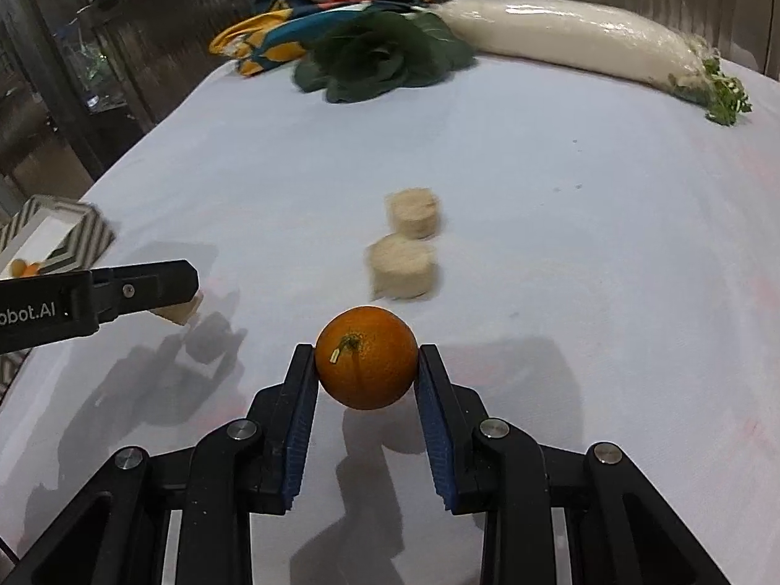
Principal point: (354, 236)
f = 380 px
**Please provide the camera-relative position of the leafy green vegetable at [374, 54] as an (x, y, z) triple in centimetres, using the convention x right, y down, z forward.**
(1.6, -20.0, 33.0)

